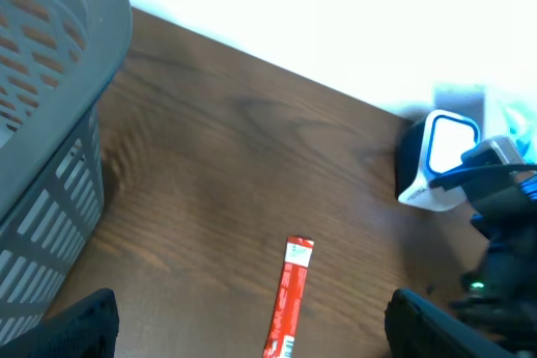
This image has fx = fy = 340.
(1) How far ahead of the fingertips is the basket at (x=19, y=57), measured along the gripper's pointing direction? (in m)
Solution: 0.194
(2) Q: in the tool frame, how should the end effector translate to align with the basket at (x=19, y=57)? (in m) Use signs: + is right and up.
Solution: -0.173, +0.049
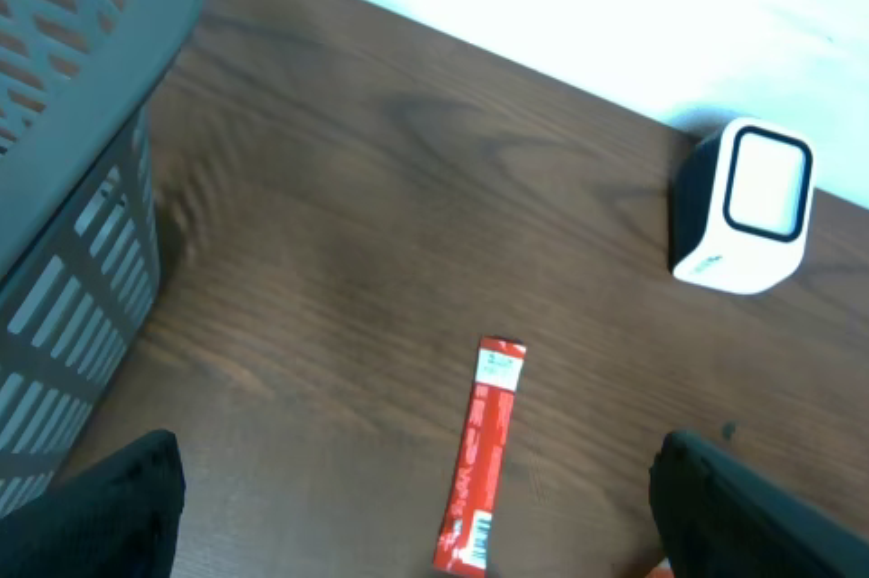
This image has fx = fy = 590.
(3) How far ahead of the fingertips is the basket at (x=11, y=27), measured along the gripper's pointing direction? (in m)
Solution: 0.194
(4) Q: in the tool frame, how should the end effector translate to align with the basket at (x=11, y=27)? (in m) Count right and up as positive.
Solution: -0.173, +0.049
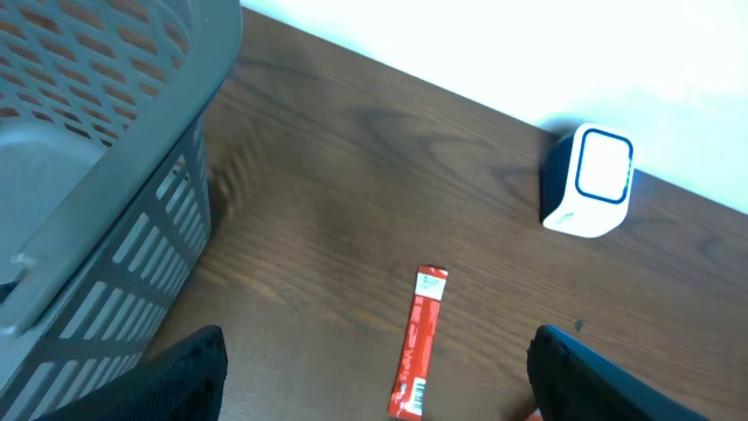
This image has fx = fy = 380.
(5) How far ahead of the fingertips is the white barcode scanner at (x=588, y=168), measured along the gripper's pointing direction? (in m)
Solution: 0.360
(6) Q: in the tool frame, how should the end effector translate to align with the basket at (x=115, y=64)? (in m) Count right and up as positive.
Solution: -0.173, +0.050
